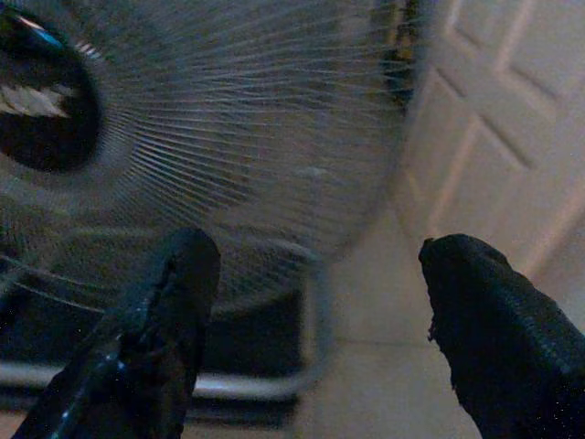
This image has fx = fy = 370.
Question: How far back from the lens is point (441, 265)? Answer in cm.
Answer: 9.1 cm.

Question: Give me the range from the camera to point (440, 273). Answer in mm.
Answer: 91 mm.

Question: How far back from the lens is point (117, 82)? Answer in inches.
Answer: 7.9 in.

